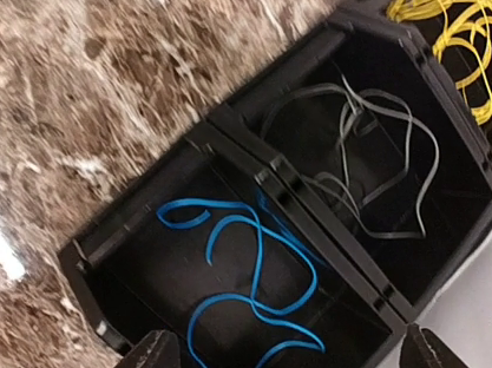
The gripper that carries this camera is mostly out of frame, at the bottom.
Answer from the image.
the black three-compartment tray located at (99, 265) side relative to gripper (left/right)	left
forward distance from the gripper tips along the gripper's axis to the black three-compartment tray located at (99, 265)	8.9 cm
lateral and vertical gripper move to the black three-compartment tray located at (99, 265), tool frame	left 10.4 cm, down 5.7 cm
